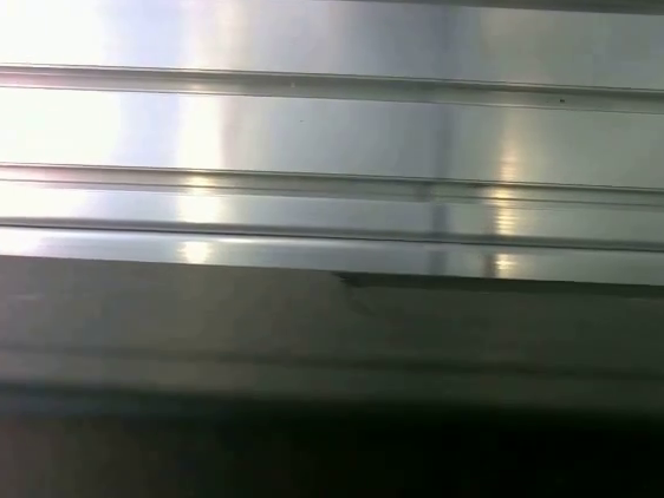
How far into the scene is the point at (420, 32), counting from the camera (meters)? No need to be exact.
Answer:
It's roughly 0.19 m from the lens.
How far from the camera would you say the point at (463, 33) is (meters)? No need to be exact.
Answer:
0.19 m.
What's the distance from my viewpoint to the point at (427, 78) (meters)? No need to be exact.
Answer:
Close to 0.20 m.
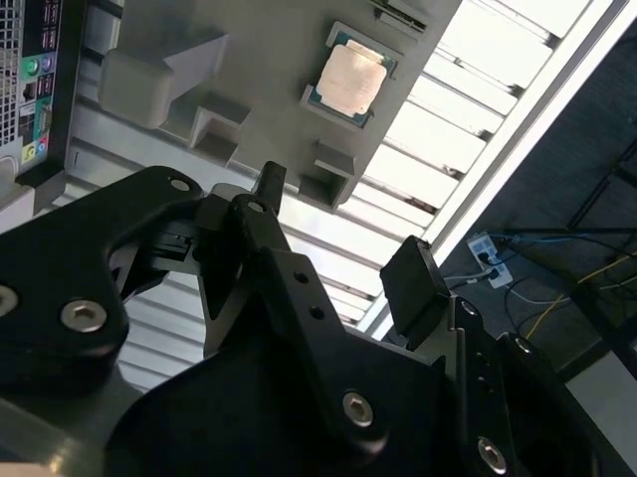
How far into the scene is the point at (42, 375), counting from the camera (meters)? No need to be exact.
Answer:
It's roughly 0.05 m from the lens.
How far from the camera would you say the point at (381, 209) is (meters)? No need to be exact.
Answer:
0.37 m.
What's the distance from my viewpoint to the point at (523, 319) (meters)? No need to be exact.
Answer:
Close to 1.52 m.
